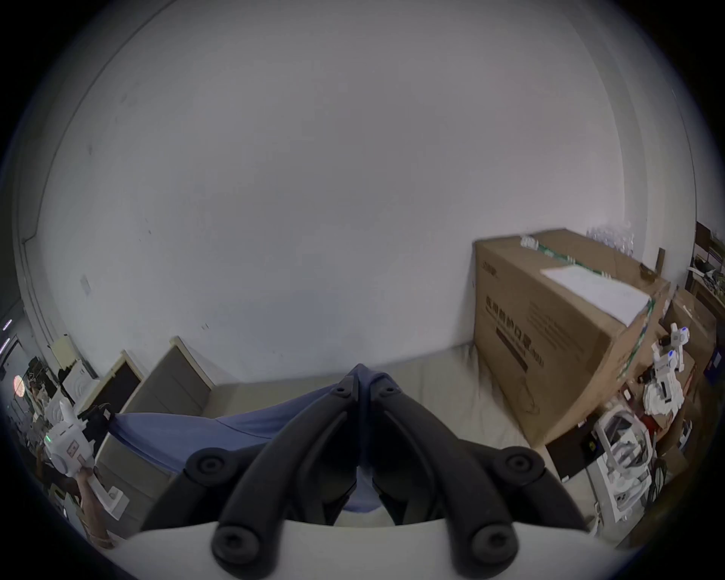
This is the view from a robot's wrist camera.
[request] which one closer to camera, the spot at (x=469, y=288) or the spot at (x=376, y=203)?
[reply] Pretty sure it's the spot at (x=376, y=203).
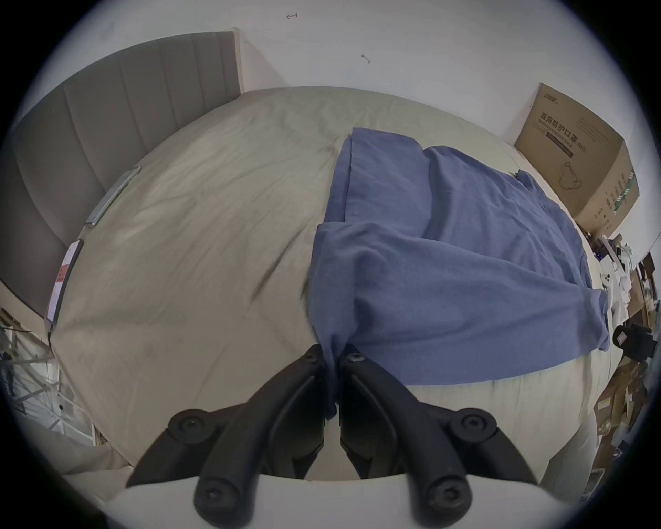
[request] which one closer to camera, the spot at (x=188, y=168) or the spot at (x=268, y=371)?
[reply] Pretty sure it's the spot at (x=268, y=371).
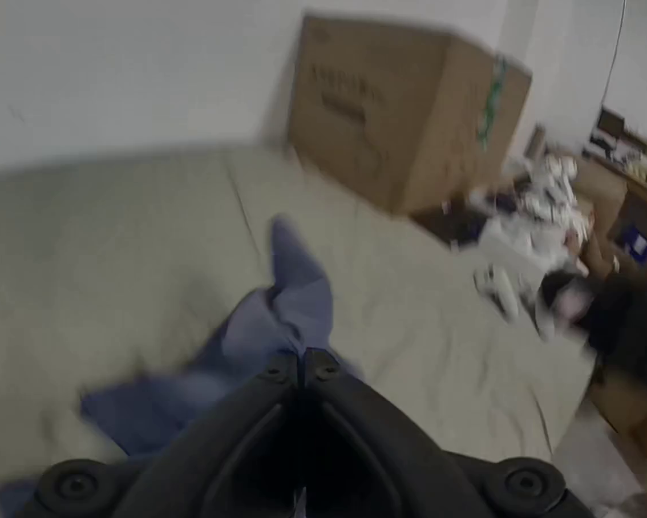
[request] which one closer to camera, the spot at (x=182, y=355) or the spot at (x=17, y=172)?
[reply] Pretty sure it's the spot at (x=182, y=355).
